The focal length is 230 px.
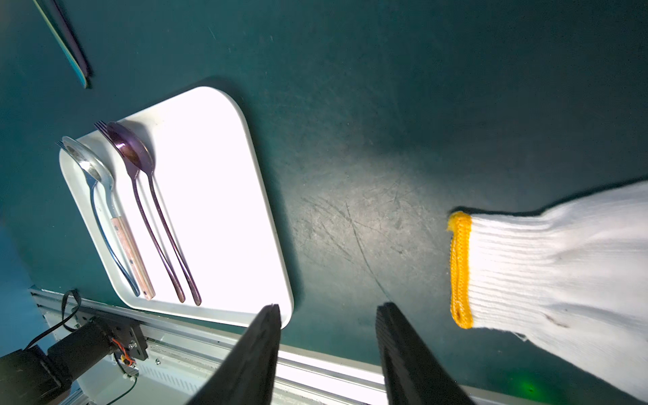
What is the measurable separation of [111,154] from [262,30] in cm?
23.5

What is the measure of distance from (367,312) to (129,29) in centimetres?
32.3

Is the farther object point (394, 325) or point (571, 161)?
point (571, 161)

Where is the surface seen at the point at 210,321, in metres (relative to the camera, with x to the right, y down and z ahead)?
(-0.141, 0.145, 0.286)

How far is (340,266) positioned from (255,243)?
8.4 centimetres

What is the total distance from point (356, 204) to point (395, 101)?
0.237 ft

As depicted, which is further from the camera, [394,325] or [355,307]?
[355,307]

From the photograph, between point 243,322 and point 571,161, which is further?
point 243,322

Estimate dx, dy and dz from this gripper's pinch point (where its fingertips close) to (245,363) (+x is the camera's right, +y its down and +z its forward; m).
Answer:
(-0.027, -0.006, -0.029)

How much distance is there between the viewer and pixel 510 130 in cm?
13.0

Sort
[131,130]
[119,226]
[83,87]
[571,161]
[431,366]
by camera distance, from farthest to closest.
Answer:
1. [119,226]
2. [83,87]
3. [131,130]
4. [571,161]
5. [431,366]

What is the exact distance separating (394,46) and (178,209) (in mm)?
250

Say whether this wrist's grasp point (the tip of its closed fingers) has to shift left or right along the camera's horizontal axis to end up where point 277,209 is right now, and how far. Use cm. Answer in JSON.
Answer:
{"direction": "left", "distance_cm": 4.5}

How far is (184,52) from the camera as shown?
19.5 centimetres

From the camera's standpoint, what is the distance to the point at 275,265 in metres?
0.215

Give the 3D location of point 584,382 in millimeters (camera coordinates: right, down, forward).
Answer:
(174, 115, 151)

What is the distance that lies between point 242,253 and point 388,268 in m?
0.142

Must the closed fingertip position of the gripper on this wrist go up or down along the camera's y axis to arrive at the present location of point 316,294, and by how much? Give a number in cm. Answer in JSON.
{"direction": "down", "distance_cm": 3.4}

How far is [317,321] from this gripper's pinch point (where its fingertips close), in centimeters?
14.2

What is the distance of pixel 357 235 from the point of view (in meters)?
0.182

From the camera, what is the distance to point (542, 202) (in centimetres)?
13.4

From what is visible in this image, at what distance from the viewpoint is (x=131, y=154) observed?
0.239 meters

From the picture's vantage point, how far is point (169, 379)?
1.200 feet

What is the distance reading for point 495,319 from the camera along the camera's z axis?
15.1cm

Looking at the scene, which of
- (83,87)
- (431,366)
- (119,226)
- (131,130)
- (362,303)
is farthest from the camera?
(119,226)

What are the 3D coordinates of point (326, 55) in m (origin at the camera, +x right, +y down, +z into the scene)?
(0.003, -0.090, 0.155)

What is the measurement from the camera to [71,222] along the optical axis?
1.141ft
